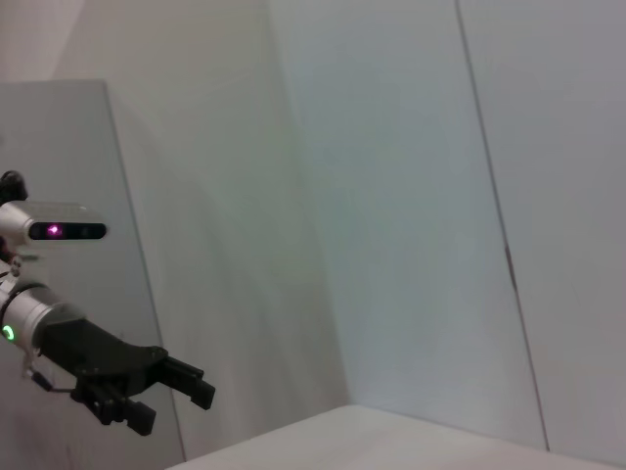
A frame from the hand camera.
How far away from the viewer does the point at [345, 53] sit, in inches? 32.4
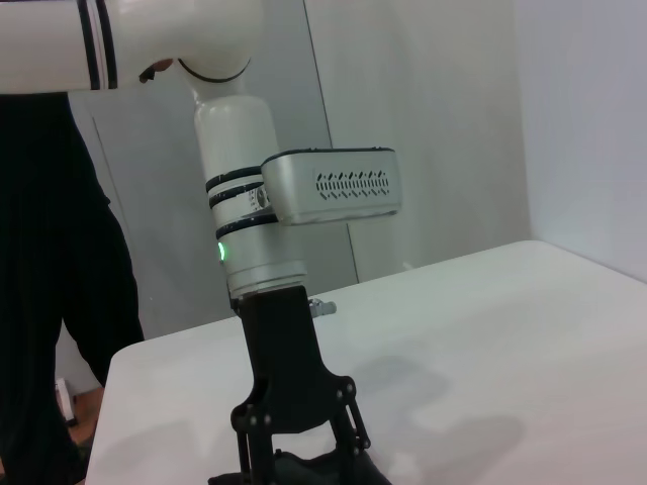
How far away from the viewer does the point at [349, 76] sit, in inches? 64.9
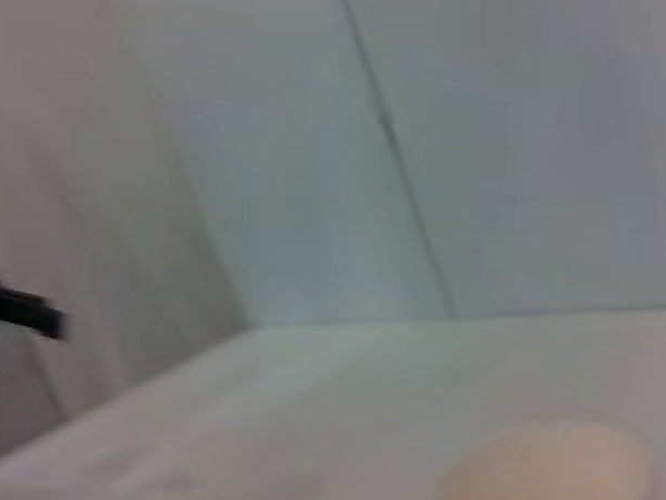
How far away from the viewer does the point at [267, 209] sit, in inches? 32.8
